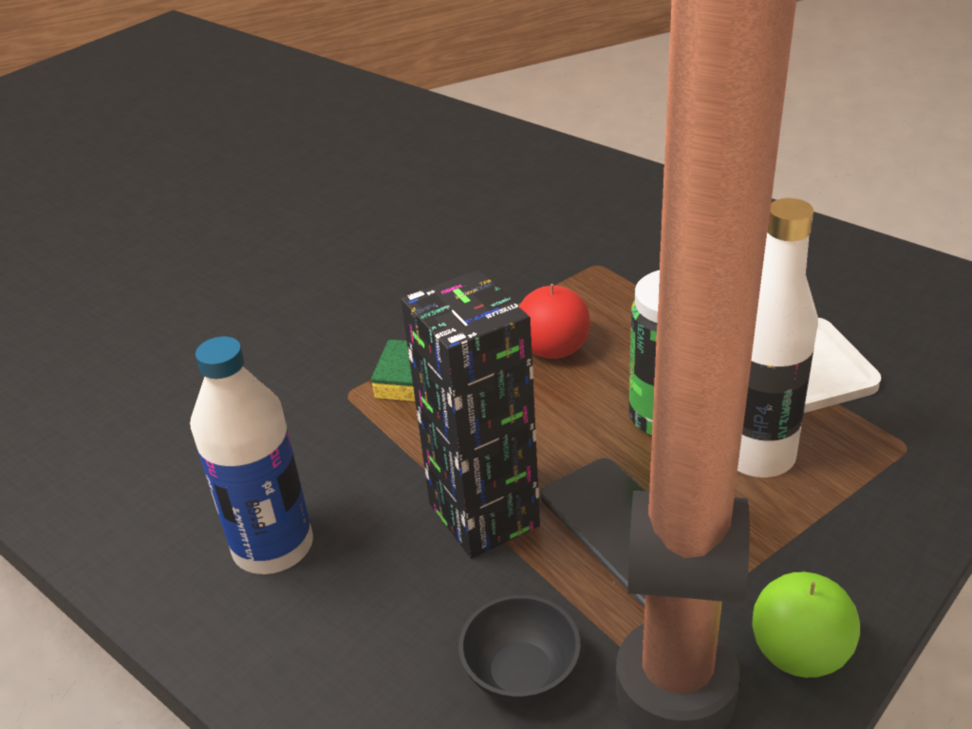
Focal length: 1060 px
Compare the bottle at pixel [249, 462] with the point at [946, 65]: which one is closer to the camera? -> bottle at pixel [249, 462]
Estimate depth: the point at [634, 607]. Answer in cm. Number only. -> 76.0
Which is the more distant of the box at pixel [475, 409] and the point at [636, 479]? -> point at [636, 479]
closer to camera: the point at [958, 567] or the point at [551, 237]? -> point at [958, 567]
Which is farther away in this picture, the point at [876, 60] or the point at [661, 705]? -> point at [876, 60]
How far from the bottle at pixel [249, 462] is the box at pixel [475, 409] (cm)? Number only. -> 16.3
